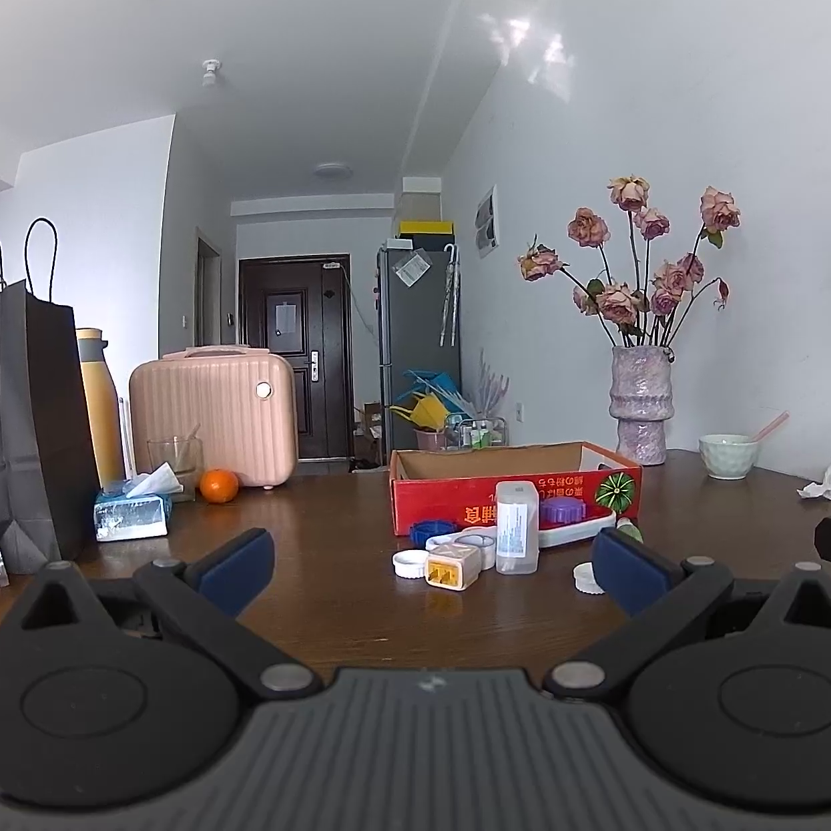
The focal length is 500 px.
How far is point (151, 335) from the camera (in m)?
2.625
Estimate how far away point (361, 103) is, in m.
2.715
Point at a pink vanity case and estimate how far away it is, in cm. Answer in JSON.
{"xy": [213, 418], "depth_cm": 78.6}
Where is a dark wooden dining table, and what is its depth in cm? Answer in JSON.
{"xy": [331, 597], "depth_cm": 42.6}
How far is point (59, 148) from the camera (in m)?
2.341
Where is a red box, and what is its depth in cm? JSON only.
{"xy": [449, 502], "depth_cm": 58.7}
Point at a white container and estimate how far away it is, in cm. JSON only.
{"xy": [517, 528], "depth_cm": 46.3}
